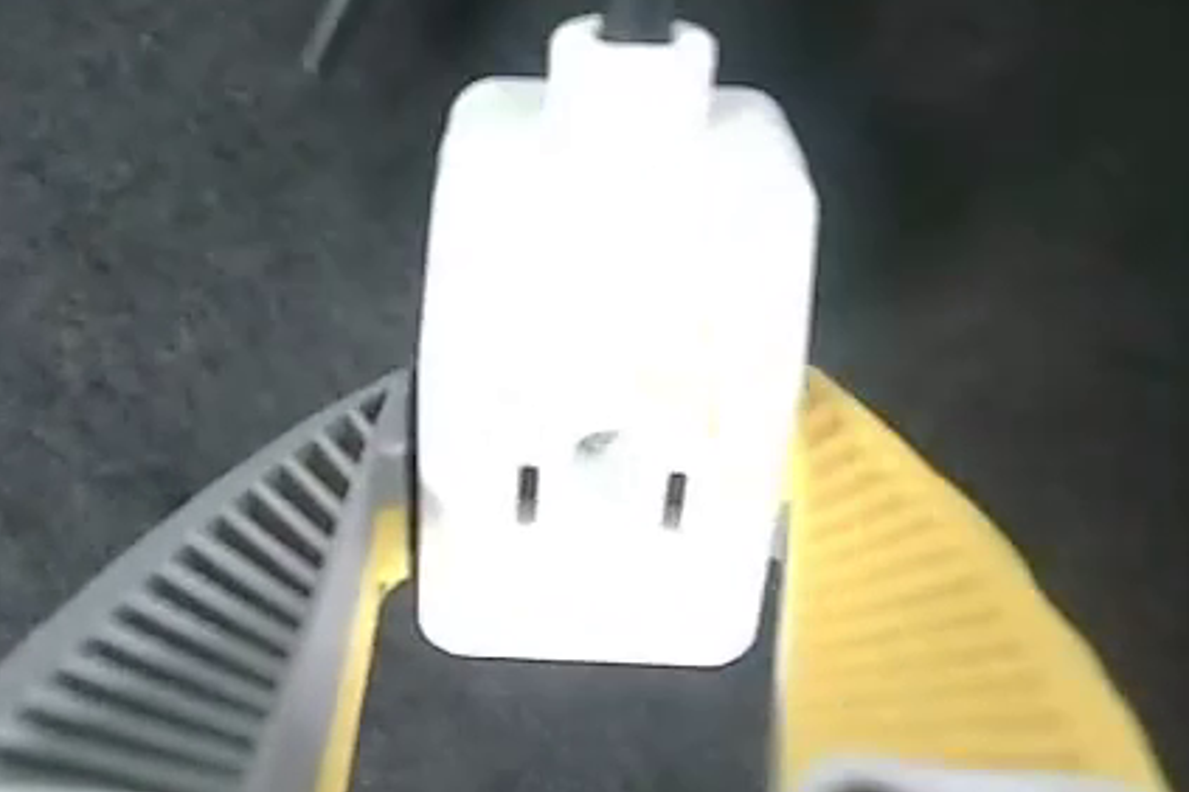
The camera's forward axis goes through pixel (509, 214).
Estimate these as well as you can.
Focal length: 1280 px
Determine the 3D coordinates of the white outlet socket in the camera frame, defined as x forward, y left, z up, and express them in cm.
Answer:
[9.7, -0.8, -0.3]
